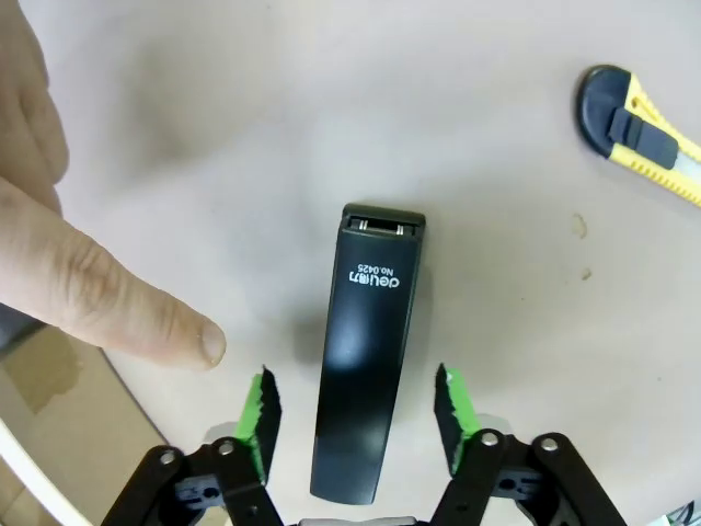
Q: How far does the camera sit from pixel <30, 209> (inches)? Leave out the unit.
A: 2.6
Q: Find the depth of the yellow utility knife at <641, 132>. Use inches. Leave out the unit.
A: 4.6
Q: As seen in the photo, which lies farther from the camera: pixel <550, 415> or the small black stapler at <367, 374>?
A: pixel <550, 415>
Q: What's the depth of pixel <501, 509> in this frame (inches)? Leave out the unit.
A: 8.3
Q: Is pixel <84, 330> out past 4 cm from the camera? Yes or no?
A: Yes.
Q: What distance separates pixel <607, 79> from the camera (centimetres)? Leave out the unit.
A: 11.4
